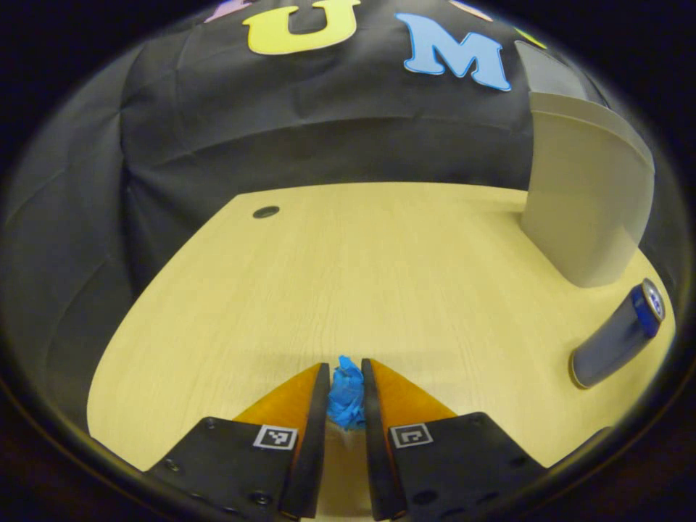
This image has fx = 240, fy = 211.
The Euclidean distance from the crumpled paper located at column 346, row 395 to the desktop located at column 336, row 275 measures 188 mm.
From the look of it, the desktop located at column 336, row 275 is 282 mm from the camera.
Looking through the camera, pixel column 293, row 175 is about 606 mm away.
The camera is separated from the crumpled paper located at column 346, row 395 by 105 mm.
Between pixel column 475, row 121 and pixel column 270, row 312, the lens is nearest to pixel column 270, row 312.
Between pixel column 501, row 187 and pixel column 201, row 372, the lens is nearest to pixel column 201, row 372.
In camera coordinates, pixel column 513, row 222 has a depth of 392 mm.
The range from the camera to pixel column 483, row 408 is 132 mm.
